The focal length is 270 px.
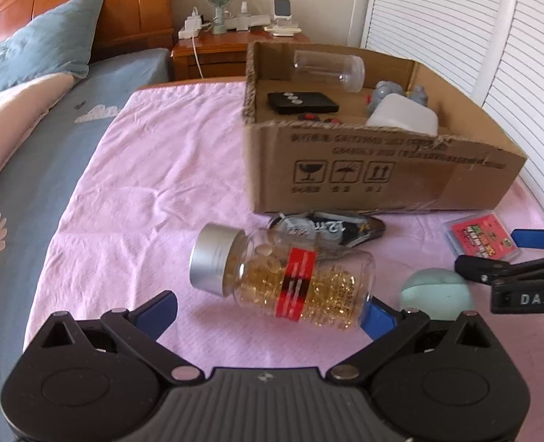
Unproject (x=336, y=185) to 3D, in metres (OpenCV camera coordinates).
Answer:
(0.044, -0.024, 0.179)

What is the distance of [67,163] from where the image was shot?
0.364 m

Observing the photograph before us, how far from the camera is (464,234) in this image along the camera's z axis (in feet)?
0.616

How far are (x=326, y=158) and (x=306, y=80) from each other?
22.1 centimetres

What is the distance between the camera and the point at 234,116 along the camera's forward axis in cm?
29.1

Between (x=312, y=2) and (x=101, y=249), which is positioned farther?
(x=312, y=2)

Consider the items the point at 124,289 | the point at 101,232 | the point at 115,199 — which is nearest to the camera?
the point at 124,289

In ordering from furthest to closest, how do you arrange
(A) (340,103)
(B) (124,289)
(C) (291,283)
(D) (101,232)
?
(A) (340,103) → (D) (101,232) → (B) (124,289) → (C) (291,283)

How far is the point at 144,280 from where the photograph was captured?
162mm

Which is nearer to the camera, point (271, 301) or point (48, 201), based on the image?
point (271, 301)

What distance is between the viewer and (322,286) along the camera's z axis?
108mm

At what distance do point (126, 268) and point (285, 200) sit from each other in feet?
0.397

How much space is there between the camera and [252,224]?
19.5 cm

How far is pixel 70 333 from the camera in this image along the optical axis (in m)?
0.064

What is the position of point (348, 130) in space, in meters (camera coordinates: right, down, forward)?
(0.044, -0.052, 0.145)

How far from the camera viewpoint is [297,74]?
31.5 cm

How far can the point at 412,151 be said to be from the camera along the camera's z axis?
0.158m

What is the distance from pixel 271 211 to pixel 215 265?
0.078 metres

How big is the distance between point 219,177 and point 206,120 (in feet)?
0.332

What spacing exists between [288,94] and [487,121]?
8.91 inches

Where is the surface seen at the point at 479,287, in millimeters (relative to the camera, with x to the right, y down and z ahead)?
(167, 52, 166)
